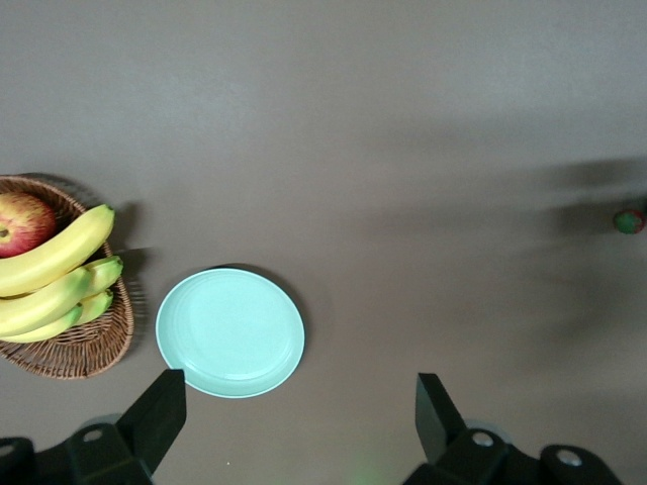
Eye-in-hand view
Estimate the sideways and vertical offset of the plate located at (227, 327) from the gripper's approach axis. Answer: Left: 12.8 cm / down: 8.3 cm
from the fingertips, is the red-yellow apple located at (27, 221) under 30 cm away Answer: No
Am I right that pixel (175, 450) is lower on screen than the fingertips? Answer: Yes
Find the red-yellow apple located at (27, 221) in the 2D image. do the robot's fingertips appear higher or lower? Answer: Lower
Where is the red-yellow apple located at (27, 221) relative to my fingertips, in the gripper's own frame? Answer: Left: 32.0 cm / up: 6.6 cm / forward: 27.1 cm
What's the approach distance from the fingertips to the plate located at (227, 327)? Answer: 37.4 cm
